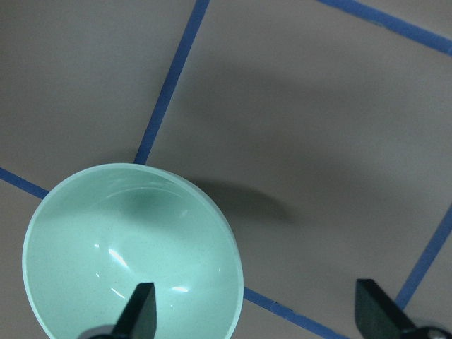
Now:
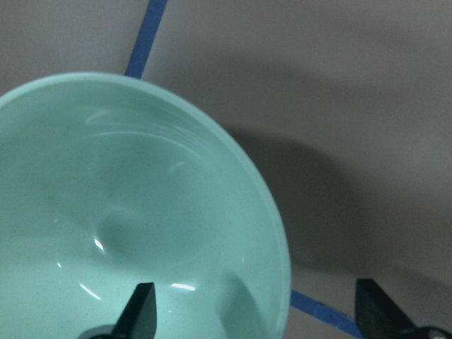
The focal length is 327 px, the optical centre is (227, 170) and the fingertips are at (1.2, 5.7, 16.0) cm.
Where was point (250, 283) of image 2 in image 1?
[225, 288]
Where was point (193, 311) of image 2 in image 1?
[187, 306]
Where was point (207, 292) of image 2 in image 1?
[196, 293]
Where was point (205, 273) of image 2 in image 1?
[195, 280]
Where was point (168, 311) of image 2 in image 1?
[169, 306]
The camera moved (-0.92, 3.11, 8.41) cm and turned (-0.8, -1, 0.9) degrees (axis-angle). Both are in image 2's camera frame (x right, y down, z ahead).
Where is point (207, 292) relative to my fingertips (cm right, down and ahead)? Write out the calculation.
In image 1: (196, 293)
Lens distortion: small
With the camera's turn undone = (196, 293) rotated by (0.8, 1, -0.9) degrees = (204, 288)
Shift in y = 288 - 292 = -4 px, too small to triangulate
Estimated depth ≈ 18.0 cm
Right of the camera = (x - centre x) * depth / focal length = (207 - 227) * 18.0 / 327 = -1.1 cm
Down from the camera = (y - centre y) * depth / focal length = (292 - 170) * 18.0 / 327 = 6.7 cm
From the fingertips = (right, down, depth) - fingertips = (-1.1, 6.7, 18.0) - (1.2, 5.7, 16.0) = (-2.3, 1.0, 2.0) cm
Would closing now pinch that exact spot? no
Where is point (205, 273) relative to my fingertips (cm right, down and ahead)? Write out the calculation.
In image 1: (195, 280)
Lens distortion: small
With the camera's turn undone = (195, 280) rotated by (0.8, 1, -0.9) degrees = (203, 275)
Shift in x = 203 - 205 = -2 px, too small to triangulate
Estimated depth ≈ 18.2 cm
Right of the camera = (x - centre x) * depth / focal length = (205 - 227) * 18.2 / 327 = -1.2 cm
Down from the camera = (y - centre y) * depth / focal length = (273 - 170) * 18.2 / 327 = 5.7 cm
From the fingertips = (right, down, depth) - fingertips = (-1.2, 5.7, 18.2) - (1.2, 5.7, 16.0) = (-2.4, 0.0, 2.2) cm
Would closing now pinch that exact spot? no
